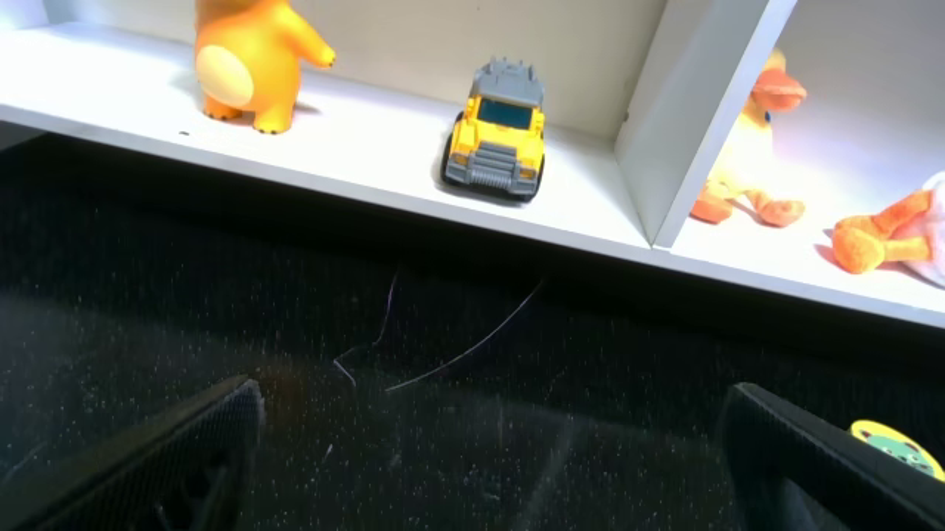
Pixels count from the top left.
<question>If the photo were mistakenly rotated 180 degrees and then flipped top-to-bottom, which side of centre would the orange toy at pixel (254, 34) be on, right or left?</question>
<answer>right</answer>
<question>If a push sent the truck at pixel (493, 154) sliding toward the orange toy at pixel (254, 34), which direction would it head from the camera's viewpoint, right or left?</question>
<answer>left</answer>
<question>A graduated filter darkens the photo progressively toward its top edge. Which of the orange toy at pixel (254, 34) or the truck at pixel (493, 154) gets darkened more?</question>
<answer>the orange toy</answer>
